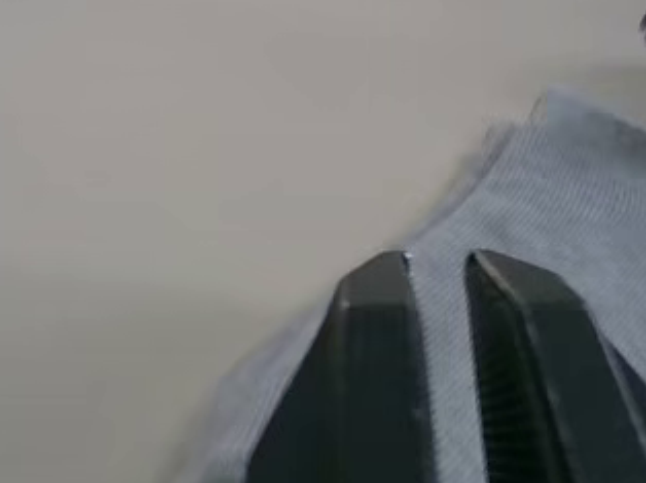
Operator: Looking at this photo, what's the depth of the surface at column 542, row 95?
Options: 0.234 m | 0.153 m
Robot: 0.234 m
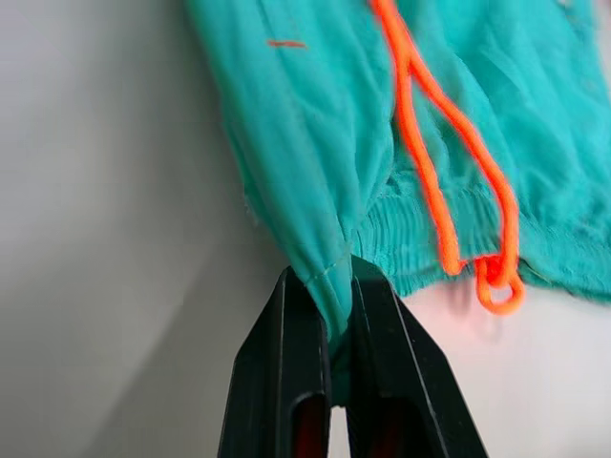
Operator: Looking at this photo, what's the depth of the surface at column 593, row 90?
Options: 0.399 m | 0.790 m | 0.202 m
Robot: 0.202 m
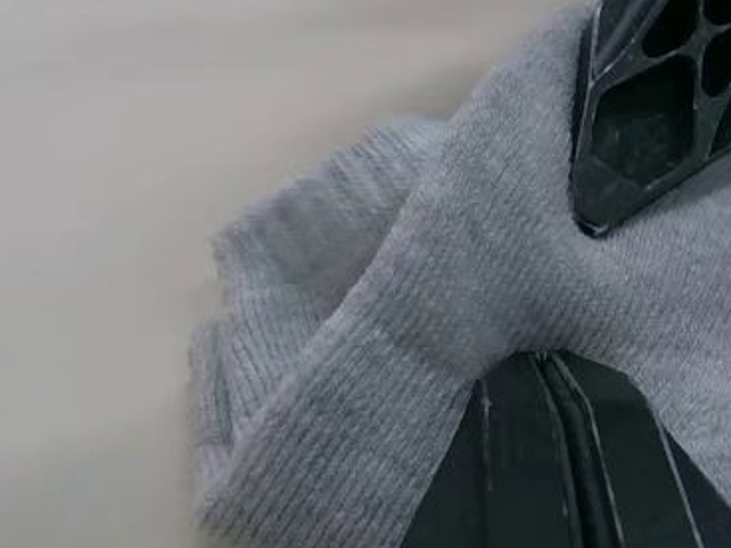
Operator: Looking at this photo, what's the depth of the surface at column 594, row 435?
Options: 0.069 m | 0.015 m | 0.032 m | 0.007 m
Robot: 0.069 m
